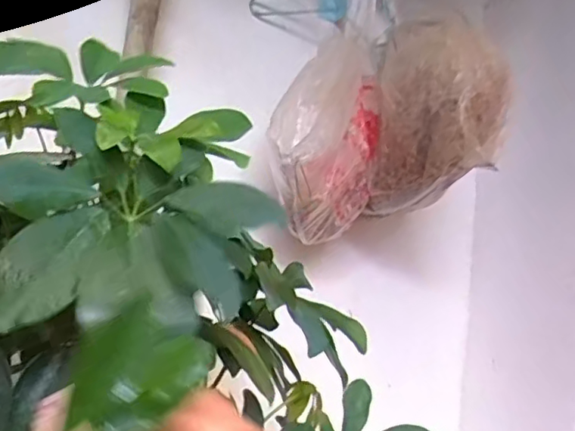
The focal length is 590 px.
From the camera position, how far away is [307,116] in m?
0.890

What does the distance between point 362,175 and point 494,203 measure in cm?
54.2

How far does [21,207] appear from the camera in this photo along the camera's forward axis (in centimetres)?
30.4

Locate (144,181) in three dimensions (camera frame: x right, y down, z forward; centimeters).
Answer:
(-8.6, -2.1, 35.5)

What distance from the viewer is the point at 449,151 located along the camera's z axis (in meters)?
0.882

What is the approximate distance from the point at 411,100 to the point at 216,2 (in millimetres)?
417

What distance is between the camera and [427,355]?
1215 millimetres

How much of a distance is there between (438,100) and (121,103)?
54.5cm

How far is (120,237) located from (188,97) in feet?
2.687

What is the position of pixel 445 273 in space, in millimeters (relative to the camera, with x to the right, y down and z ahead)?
(376, 138, 1407)

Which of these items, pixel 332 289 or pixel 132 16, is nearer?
pixel 132 16

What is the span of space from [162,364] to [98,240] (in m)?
0.104

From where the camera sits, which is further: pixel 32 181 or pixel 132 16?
pixel 132 16

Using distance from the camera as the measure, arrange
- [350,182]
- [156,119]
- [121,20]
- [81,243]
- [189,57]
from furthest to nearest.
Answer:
[189,57]
[350,182]
[121,20]
[156,119]
[81,243]

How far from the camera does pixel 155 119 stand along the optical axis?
492 mm

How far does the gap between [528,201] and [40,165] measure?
1.180m

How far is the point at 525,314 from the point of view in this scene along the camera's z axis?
132.2 centimetres

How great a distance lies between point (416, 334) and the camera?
1207mm

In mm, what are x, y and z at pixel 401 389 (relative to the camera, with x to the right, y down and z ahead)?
(237, 363, 1230)

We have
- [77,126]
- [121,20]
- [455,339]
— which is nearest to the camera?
[77,126]

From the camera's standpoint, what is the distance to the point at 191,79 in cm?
108.4

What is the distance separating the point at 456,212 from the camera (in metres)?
1.397

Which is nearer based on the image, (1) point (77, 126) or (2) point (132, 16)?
(1) point (77, 126)
